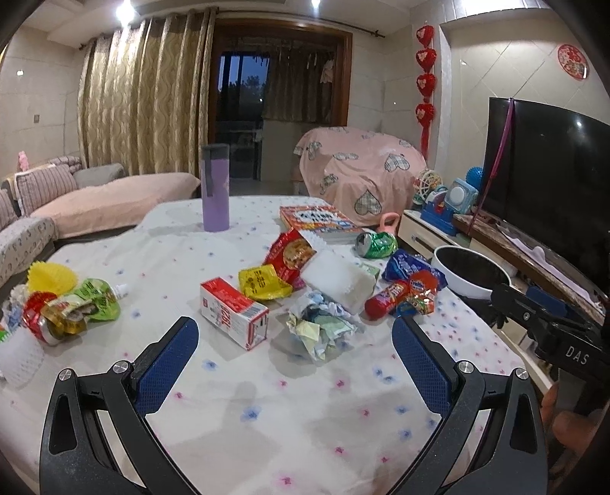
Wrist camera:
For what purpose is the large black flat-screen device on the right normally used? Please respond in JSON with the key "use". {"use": "watching television programmes and videos"}
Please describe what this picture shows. The picture shows a living room in which a table with a spotted white cloth holds assorted packaging and other items, with the jaws of a gripper visible in the foreground.
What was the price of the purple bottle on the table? The price of the purple bottle cannot be determined from the photograph.
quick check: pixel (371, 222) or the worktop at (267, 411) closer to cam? worktop at (267, 411)
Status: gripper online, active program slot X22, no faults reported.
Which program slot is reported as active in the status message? Program slot X22.
